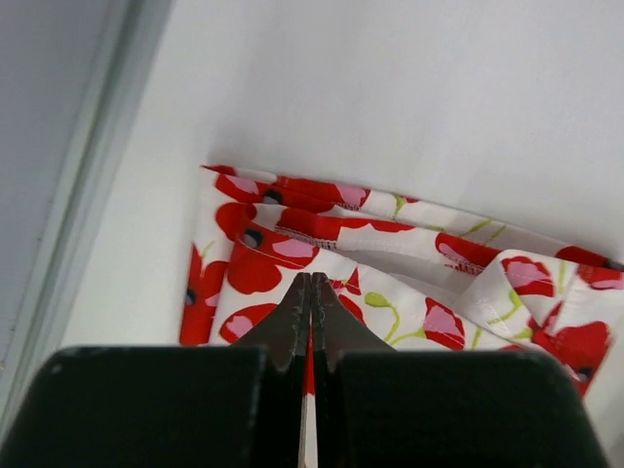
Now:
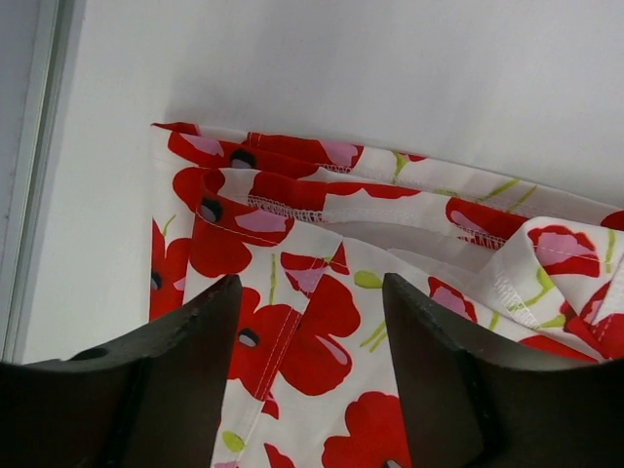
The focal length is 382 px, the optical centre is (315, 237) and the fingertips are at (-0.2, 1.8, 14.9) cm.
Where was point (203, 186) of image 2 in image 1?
[246, 219]
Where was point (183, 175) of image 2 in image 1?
[225, 209]
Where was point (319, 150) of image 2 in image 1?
[334, 192]
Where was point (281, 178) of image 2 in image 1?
[305, 214]
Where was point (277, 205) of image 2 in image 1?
[300, 235]
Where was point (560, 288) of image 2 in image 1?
[526, 305]
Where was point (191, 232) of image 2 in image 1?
[229, 256]
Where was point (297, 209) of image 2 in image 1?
[317, 238]
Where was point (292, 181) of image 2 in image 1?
[315, 216]
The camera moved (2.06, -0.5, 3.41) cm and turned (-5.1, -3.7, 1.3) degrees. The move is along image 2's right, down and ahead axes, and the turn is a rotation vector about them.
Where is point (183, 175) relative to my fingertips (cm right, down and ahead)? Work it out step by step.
In image 1: (225, 209)
Lens distortion: small
With the camera's turn undone = (225, 209) rotated by (5.1, 3.7, -1.3) degrees = (249, 177)
Parallax in x = 249 - 183 = 66 px
Pixels from centre = 249 - 315 = -66 px
Depth = (focal length * move right - pixels from centre * move ahead) / parallax = (382 * 2.06 - (-66) * 3.41) / 66 = (786.92 - (-225.06)) / 66 = 1011.98 / 66 = 15.3 cm
Right of the camera = (x - centre x) * depth / focal length = (183 - 315) * 15.3 / 382 = -5.3 cm
Down from the camera = (y - centre y) * depth / focal length = (175 - 237) * 15.3 / 382 = -2.5 cm
From the fingertips = (right, down, depth) - fingertips = (-5.3, -2.5, 15.3) - (-0.2, 1.8, 14.9) = (-5.1, -4.3, 0.4) cm
Is that point where the fingertips would close? no
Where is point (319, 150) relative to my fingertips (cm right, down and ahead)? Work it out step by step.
In image 1: (334, 192)
Lens distortion: small
With the camera's turn undone = (334, 192) rotated by (5.1, 3.7, -1.3) degrees = (358, 156)
Parallax in x = 358 - 319 = 39 px
Pixels from centre = 358 - 315 = 43 px
Depth = (focal length * move right - pixels from centre * move ahead) / parallax = (382 * 2.06 - 43 * 3.41) / 39 = (786.92 - 146.63) / 39 = 640.29 / 39 = 16.4 cm
Right of the camera = (x - centre x) * depth / focal length = (319 - 315) * 16.4 / 382 = 0.2 cm
Down from the camera = (y - centre y) * depth / focal length = (150 - 237) * 16.4 / 382 = -3.7 cm
From the fingertips = (right, down, depth) - fingertips = (0.2, -3.7, 16.4) - (-0.2, 1.8, 14.9) = (0.4, -5.5, 1.5) cm
Is that point where the fingertips would close? no
